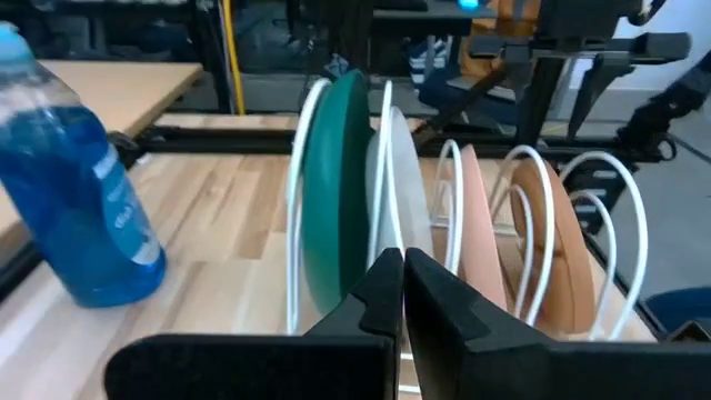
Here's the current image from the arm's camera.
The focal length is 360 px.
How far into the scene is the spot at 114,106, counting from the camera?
Depth: 0.885 m.

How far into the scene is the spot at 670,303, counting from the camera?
Depth: 0.411 m.

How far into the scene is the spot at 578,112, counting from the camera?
Depth: 0.367 m.

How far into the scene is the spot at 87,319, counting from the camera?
Depth: 0.391 m.

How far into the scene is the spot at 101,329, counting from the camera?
Depth: 0.382 m.

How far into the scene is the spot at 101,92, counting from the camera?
Depth: 0.961 m.

